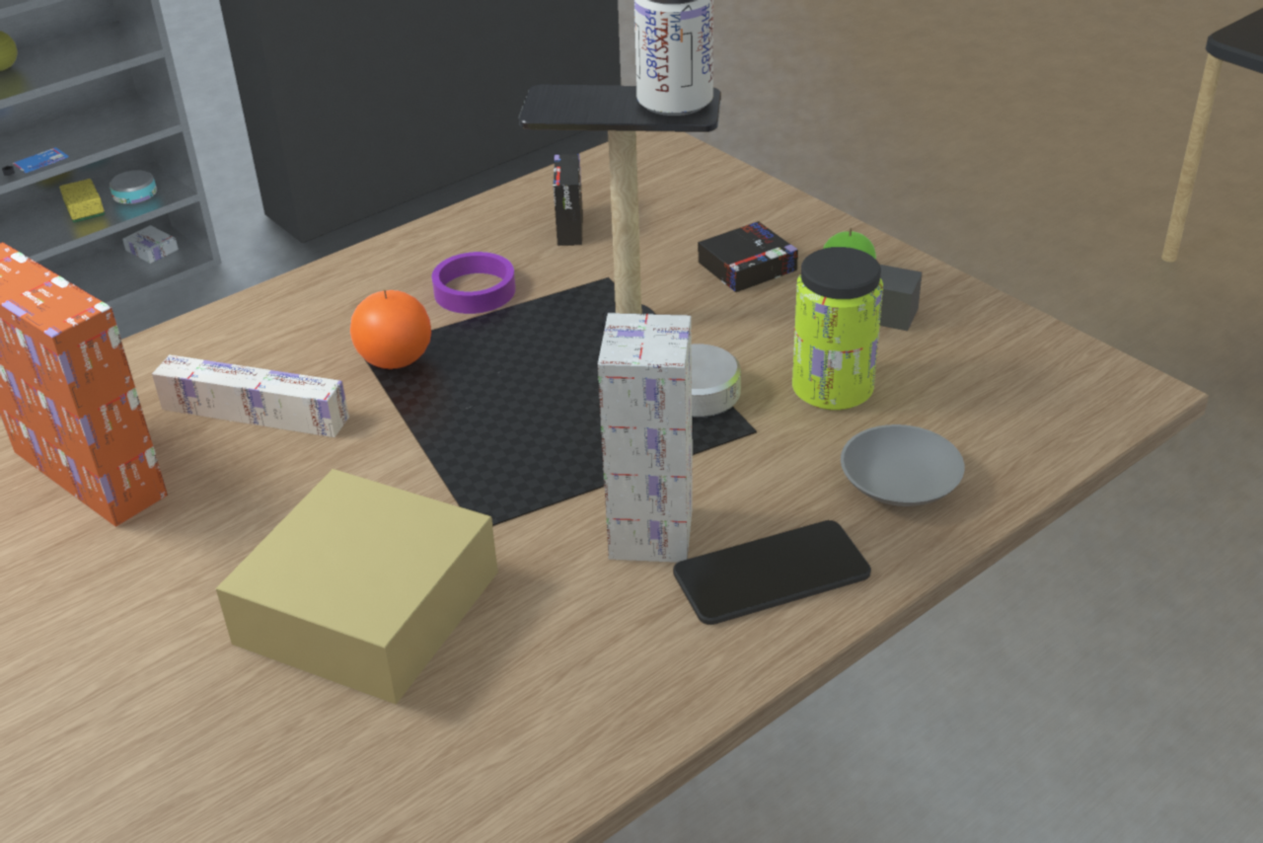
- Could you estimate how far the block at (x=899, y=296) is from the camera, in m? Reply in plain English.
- It's 1.51 m away.
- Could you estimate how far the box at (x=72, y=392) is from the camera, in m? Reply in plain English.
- It's 1.23 m away.
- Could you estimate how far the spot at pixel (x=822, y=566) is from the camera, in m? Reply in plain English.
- It's 1.24 m away.
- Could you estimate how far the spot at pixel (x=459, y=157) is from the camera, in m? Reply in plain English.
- It's 3.19 m away.
